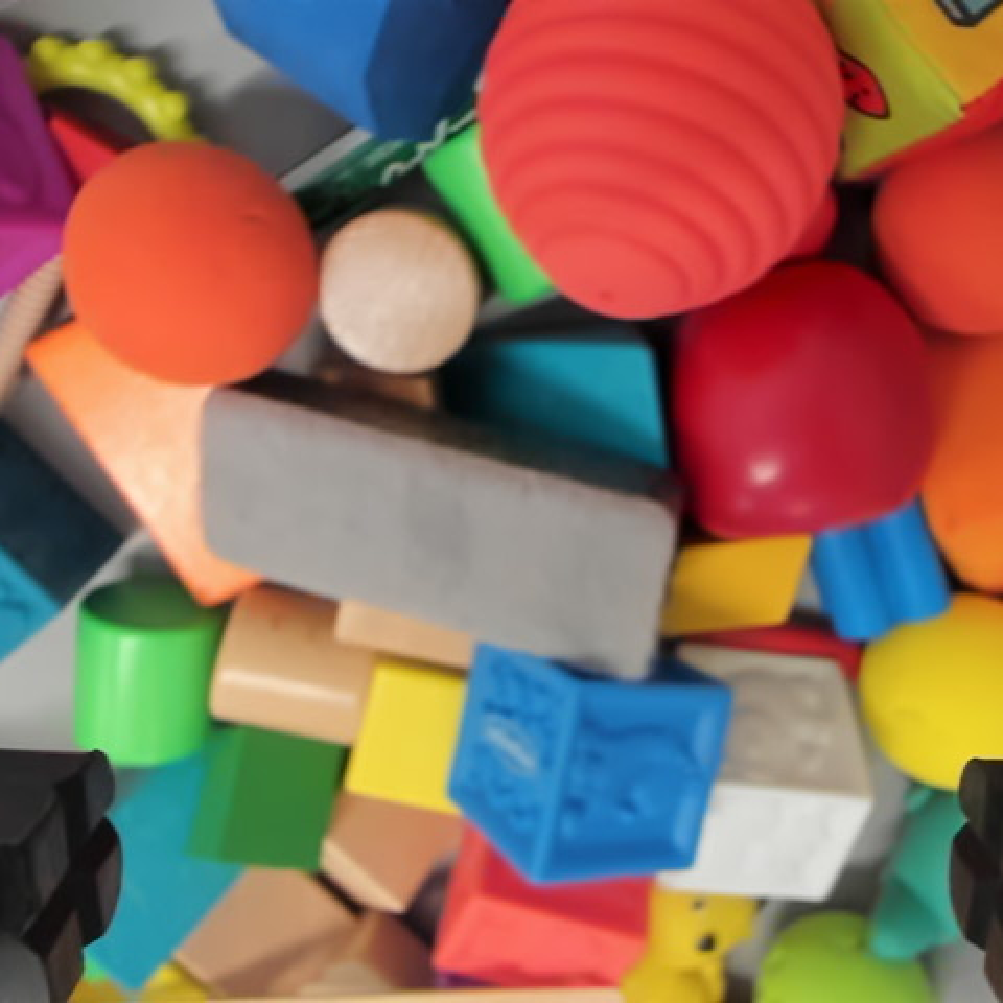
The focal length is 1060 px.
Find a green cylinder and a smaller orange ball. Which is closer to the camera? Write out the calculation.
Green cylinder: at (147, 642), depth ≈ 31.2 cm
Smaller orange ball: at (189, 255), depth ≈ 24.4 cm
Comparison: 24.4 < 31.2
Closer: smaller orange ball
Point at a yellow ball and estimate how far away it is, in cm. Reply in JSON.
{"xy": [966, 684], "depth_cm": 31.8}
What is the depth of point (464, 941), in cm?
32.8
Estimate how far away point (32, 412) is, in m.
0.328
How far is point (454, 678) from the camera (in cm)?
31.9
